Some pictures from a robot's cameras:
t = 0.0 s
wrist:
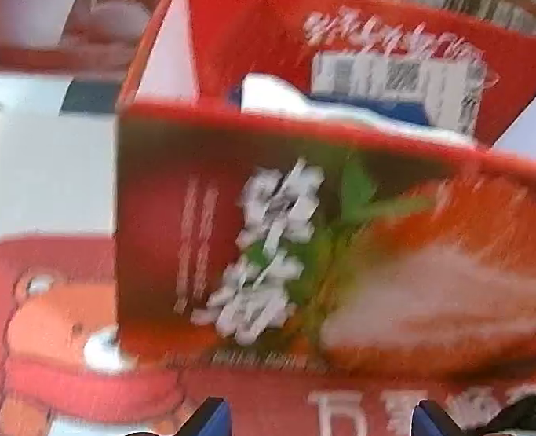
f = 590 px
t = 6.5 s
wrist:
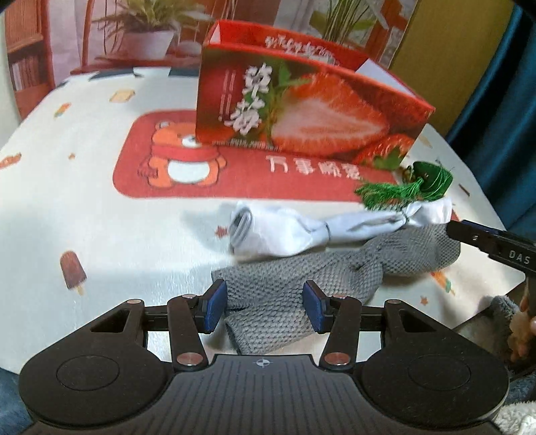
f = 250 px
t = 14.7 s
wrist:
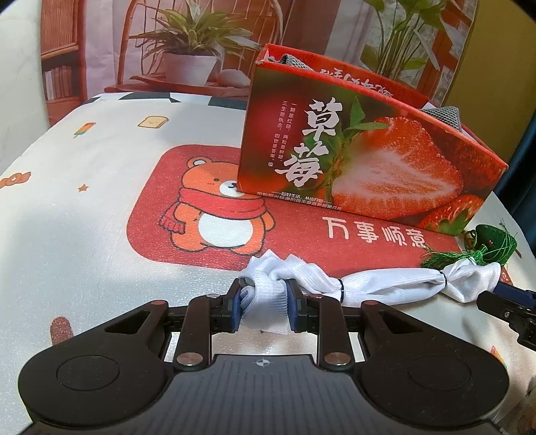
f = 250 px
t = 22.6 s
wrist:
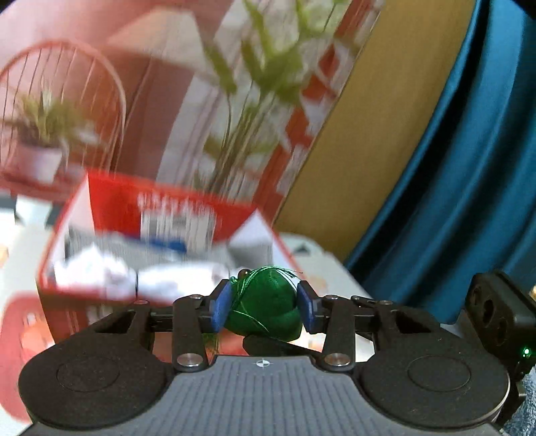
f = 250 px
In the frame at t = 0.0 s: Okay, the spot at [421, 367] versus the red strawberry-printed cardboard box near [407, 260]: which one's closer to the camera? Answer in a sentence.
Weighing the spot at [421, 367] against the red strawberry-printed cardboard box near [407, 260] for camera distance, the nearer is the red strawberry-printed cardboard box near [407, 260].

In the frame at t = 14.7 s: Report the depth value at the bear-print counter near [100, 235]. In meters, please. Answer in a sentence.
From the lens, the bear-print counter near [100, 235] is about 0.179 metres away.

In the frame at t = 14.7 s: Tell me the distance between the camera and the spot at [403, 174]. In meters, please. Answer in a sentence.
The distance between the lens and the spot at [403, 174] is 0.213 metres.

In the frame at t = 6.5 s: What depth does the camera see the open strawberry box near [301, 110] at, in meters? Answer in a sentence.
The distance from the camera to the open strawberry box near [301, 110] is 0.264 metres.

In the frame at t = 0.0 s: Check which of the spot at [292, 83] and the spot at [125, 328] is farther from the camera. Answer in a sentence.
Looking at the spot at [292, 83] and the spot at [125, 328], the one further back is the spot at [292, 83].

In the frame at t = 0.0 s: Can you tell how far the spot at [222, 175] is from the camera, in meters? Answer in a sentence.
The spot at [222, 175] appears at a camera distance of 0.204 metres.

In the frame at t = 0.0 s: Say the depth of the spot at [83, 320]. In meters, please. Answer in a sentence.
Seen from the camera, the spot at [83, 320] lies at a depth of 0.277 metres.

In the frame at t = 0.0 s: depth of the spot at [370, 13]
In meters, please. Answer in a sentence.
The distance between the lens and the spot at [370, 13] is 0.391 metres.

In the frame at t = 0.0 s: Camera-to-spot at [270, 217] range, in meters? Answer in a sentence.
The estimated depth of the spot at [270, 217] from the camera is 0.216 metres.

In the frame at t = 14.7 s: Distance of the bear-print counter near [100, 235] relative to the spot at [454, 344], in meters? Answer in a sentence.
The direct distance between the spot at [454, 344] and the bear-print counter near [100, 235] works out to 0.234 metres.

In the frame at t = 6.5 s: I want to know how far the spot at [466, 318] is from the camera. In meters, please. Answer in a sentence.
The spot at [466, 318] lies at roughly 0.221 metres from the camera.

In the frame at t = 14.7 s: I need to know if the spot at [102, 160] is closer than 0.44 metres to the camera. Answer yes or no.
Yes

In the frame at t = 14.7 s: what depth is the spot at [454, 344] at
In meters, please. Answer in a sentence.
The distance from the camera to the spot at [454, 344] comes out to 0.053 metres.

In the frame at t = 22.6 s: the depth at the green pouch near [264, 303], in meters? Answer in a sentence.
The distance from the camera to the green pouch near [264, 303] is 0.139 metres.

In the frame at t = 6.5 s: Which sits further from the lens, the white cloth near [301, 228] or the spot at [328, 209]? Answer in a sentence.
From the camera's viewpoint, the farther of the spot at [328, 209] and the white cloth near [301, 228] is the spot at [328, 209].

